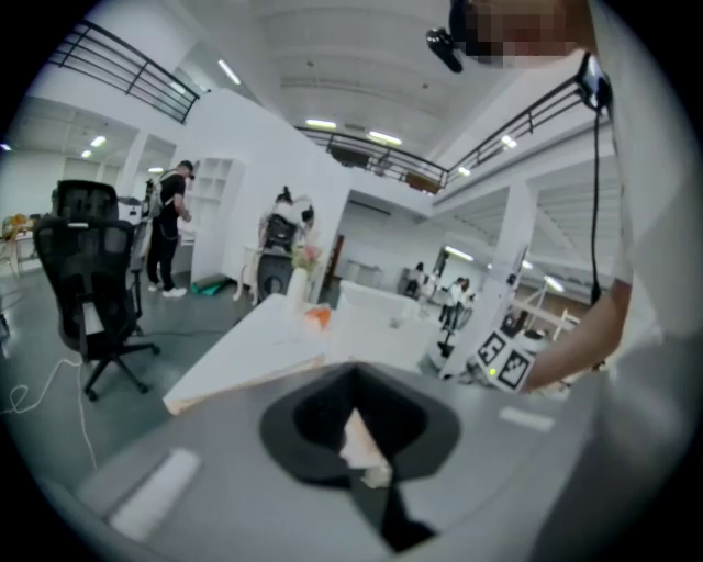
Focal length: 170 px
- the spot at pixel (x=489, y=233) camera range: 3.47 m.
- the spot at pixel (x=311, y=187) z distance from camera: 2.08 m.
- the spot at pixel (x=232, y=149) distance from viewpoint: 1.88 m.
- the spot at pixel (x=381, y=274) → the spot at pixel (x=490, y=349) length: 4.52 m.
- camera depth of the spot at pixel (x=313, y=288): 2.25 m.
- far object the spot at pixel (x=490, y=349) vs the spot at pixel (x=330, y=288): The spot at pixel (x=330, y=288).
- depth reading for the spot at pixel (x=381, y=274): 4.69 m.
